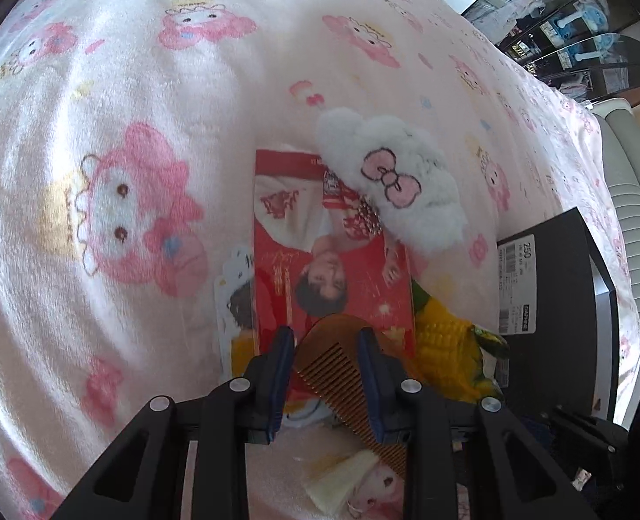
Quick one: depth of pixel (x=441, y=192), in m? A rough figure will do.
That's 0.13m.
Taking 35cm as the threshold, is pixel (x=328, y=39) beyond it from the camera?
no
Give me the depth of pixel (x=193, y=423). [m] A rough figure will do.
I'd estimate 0.06m.
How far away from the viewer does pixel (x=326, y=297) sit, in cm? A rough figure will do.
The camera is 13cm from pixel (x=326, y=297).
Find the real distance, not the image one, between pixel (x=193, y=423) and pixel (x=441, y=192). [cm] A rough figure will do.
Roughly 15cm.
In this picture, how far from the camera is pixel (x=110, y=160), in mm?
Roughly 97mm from the viewpoint.
